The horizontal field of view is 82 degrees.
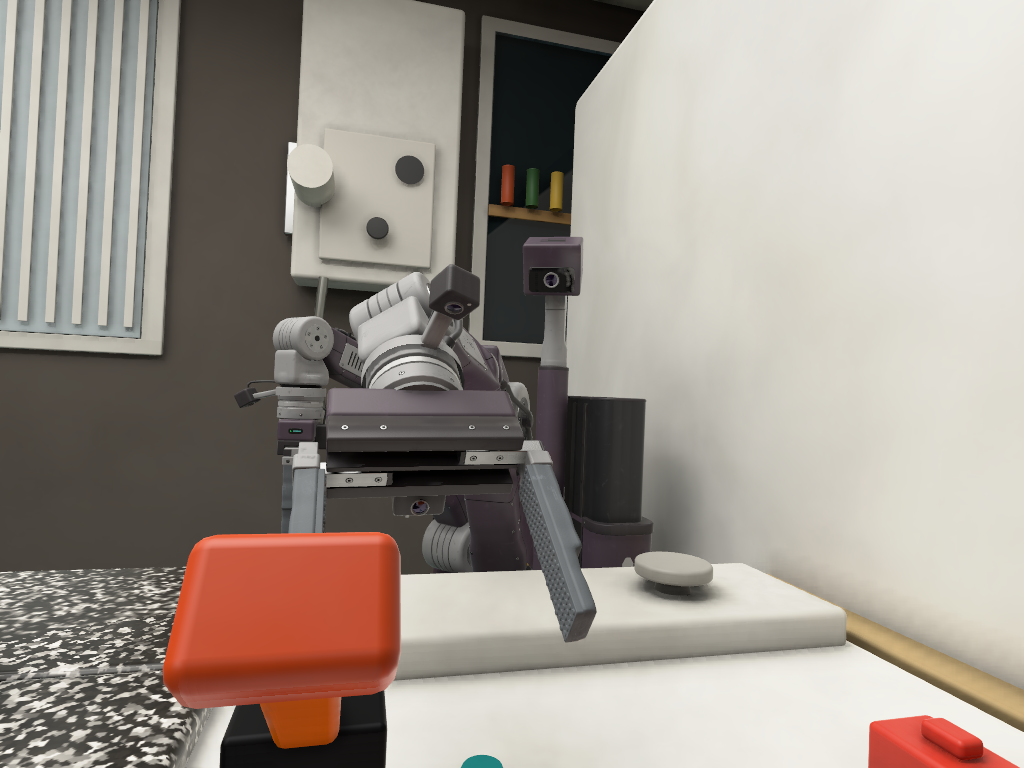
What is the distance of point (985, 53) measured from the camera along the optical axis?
56.0cm

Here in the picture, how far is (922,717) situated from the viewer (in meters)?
0.339

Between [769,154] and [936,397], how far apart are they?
1.438ft

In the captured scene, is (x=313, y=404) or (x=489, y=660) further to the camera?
(x=313, y=404)

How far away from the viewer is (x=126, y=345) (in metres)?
1.812

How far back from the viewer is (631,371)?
126.5 centimetres

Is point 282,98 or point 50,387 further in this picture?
point 282,98

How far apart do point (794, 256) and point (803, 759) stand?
2.012 ft

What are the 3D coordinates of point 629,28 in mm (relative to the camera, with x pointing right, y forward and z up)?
(447, 2255, 1352)

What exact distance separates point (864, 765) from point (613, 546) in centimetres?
51.9

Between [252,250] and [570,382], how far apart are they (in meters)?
1.127

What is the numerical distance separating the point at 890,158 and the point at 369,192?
1489 millimetres

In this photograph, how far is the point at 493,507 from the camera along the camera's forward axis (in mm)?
710

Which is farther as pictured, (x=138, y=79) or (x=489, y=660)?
(x=138, y=79)

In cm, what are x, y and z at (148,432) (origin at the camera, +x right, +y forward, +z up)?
(-112.9, 184.3, -15.1)

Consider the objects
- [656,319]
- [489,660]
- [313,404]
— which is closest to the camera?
[489,660]

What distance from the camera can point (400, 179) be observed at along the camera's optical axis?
184.1cm

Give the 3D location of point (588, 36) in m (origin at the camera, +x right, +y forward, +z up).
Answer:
(0.283, 2.193, 1.285)

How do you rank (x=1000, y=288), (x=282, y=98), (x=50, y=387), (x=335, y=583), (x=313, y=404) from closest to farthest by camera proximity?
(x=335, y=583) < (x=1000, y=288) < (x=313, y=404) < (x=50, y=387) < (x=282, y=98)

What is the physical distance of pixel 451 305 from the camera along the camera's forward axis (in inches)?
14.07

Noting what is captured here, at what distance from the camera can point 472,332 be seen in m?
2.077

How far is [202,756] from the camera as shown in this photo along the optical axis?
369mm

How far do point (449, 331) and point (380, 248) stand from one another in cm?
147.5
